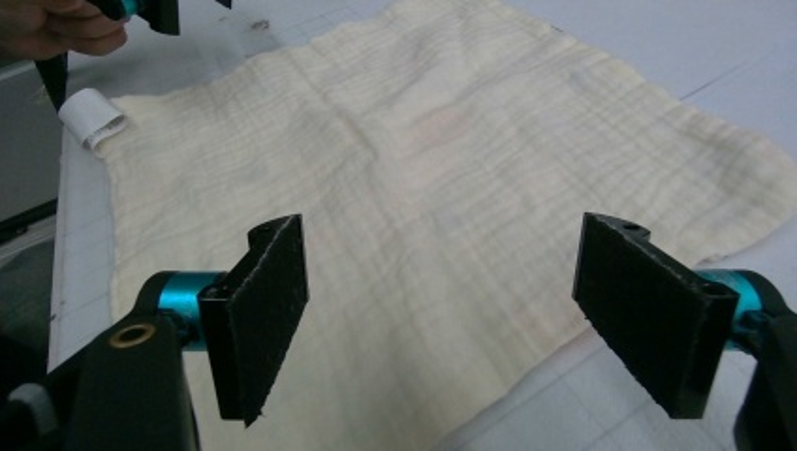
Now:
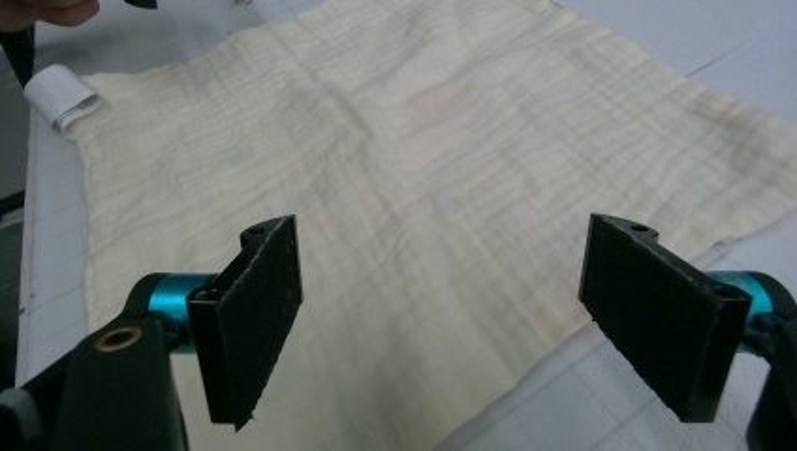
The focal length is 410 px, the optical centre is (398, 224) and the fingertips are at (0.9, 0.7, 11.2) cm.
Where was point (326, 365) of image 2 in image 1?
[330, 372]
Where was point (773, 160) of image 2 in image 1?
[759, 180]
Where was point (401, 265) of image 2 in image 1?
[402, 279]
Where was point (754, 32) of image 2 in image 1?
[747, 56]
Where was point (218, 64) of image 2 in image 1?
[236, 87]
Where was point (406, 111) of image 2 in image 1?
[411, 132]
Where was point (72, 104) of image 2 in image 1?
[101, 124]
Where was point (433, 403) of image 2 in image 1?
[428, 408]
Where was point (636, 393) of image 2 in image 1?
[621, 404]
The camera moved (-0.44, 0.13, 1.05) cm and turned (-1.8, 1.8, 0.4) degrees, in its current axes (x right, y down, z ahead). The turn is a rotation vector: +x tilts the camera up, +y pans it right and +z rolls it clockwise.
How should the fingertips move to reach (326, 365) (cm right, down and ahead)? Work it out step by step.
In image 1: (330, 372)
Lens distortion: small
Without the rotation = (330, 372) rotated by (1.8, -1.8, -0.4) degrees = (318, 359)
Shift in x = 318 − 326 = -8 px, too small to triangulate
Estimated depth ≈ 13.7 cm
Right of the camera = (x − centre x) × depth / focal length = (326 − 398) × 13.7 / 410 = -2.4 cm
Down from the camera = (y − centre y) × depth / focal length = (365 − 224) × 13.7 / 410 = 4.7 cm
Offset = (right, down, depth) − fingertips = (-2.4, 4.7, 13.7) − (0.9, 0.7, 11.2) = (-3.3, 4.0, 2.5) cm
Between the fingers? no
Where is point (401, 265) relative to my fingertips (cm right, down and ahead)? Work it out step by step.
In image 1: (402, 279)
Lens distortion: small, but there's too little parallax to triangulate reliably
Estimated depth ≈ 15.7 cm
Right of the camera = (x − centre x) × depth / focal length = (401 − 398) × 15.7 / 410 = 0.1 cm
Down from the camera = (y − centre y) × depth / focal length = (265 − 224) × 15.7 / 410 = 1.6 cm
Offset = (right, down, depth) − fingertips = (0.1, 1.6, 15.7) − (0.9, 0.7, 11.2) = (-0.8, 0.9, 4.5) cm
Between the fingers? no
